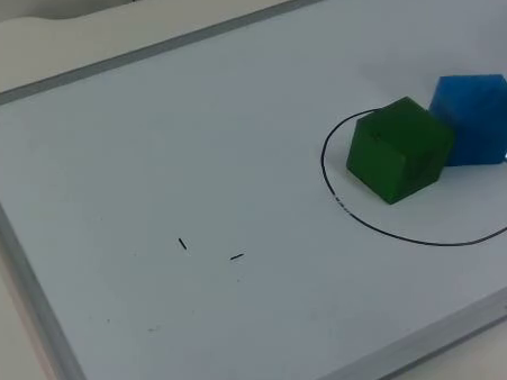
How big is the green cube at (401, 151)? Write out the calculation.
True size ≈ 7.6 cm
Edges: (359, 120), (437, 179)
Size in pixels = √((437 − 359)² + (179 − 120)²) = 98 px
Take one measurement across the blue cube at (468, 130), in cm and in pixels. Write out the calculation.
True size ≈ 6.7 cm
Edges: (467, 75), (470, 164)
Size in pixels = √((470 − 467)² + (164 − 75)²) = 89 px
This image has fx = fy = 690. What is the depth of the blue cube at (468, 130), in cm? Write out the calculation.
Distance from the camera = focal length × true size ÷ size in pixels = 690 × 6.7 ÷ 89 = 51.9 cm
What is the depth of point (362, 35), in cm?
67.1
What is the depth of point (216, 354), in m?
0.442
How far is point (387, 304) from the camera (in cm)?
46.3
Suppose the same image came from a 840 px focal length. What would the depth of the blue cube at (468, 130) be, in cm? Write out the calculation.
Distance from the camera = focal length × true size ÷ size in pixels = 840 × 6.7 ÷ 89 = 63.2 cm
